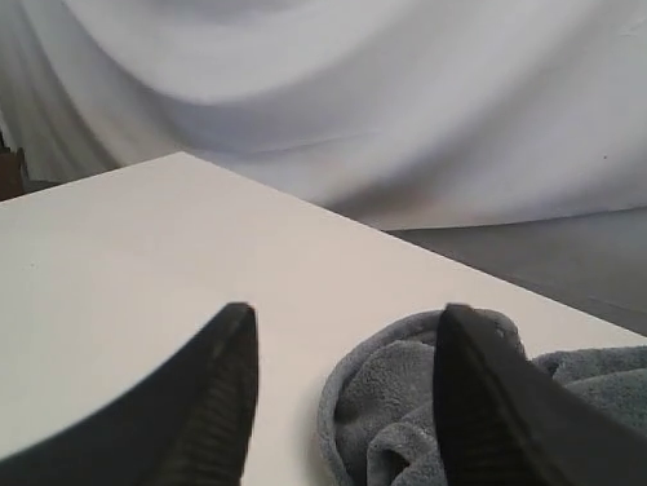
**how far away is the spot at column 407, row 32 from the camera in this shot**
95.8 centimeters.

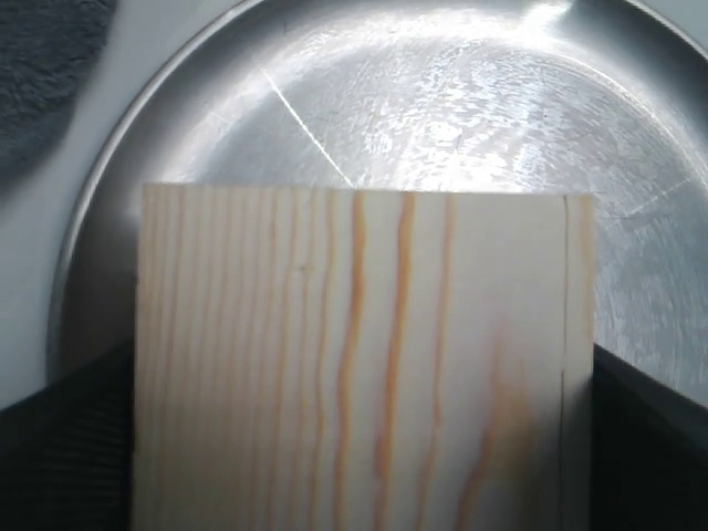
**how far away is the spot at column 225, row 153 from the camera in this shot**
17.9 centimeters.

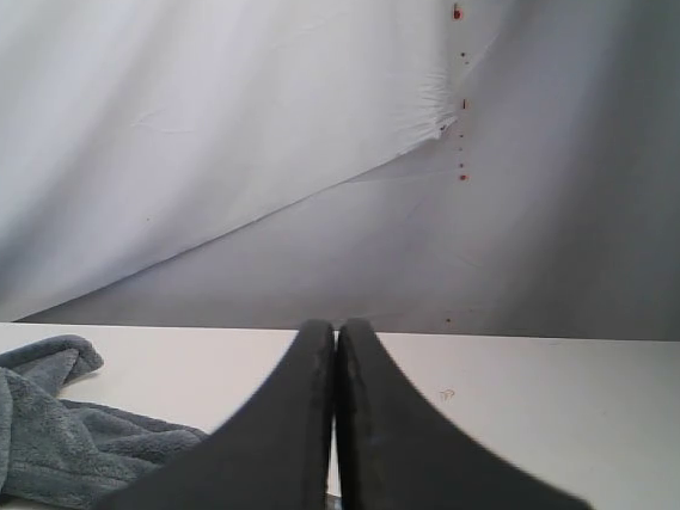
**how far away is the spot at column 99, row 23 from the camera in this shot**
88.9 centimeters.

